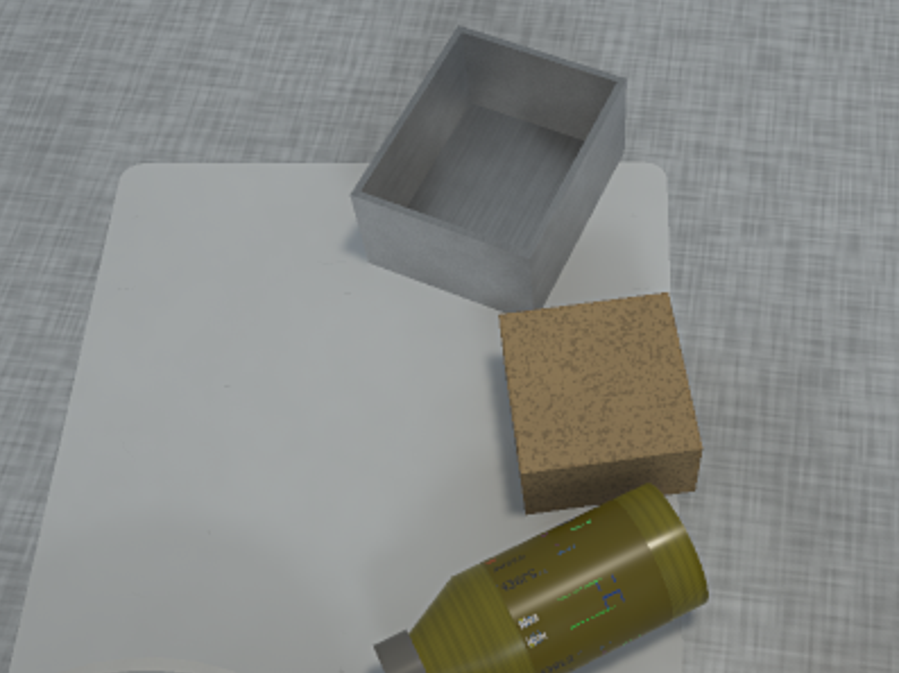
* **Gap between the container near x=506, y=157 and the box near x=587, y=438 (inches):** 0.7
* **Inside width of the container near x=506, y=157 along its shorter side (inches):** 3.0
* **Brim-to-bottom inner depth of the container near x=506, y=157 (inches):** 1.9
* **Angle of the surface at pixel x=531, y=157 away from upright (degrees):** 90
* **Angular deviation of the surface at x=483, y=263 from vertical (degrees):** 0
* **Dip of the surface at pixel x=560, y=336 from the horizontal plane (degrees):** 0
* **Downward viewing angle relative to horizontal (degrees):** 58
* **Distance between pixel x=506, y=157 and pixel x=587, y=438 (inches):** 6.9
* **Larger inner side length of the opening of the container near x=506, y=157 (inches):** 3.8
